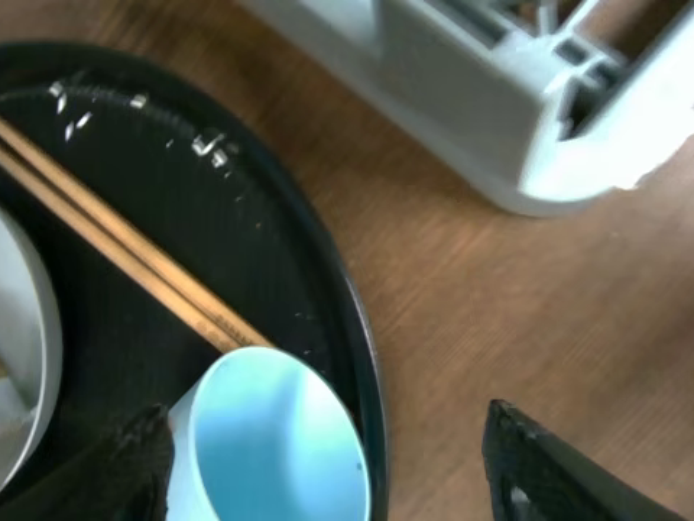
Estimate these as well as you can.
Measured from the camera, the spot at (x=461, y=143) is 15.3 cm away.
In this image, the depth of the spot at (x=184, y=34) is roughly 22.1 cm.
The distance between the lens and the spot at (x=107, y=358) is 22.6 cm.
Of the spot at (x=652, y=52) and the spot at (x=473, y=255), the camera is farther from the spot at (x=473, y=255).
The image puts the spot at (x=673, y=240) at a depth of 17.6 cm.
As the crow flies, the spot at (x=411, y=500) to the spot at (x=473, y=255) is 10.6 cm.
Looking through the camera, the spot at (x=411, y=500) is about 19.7 cm away.
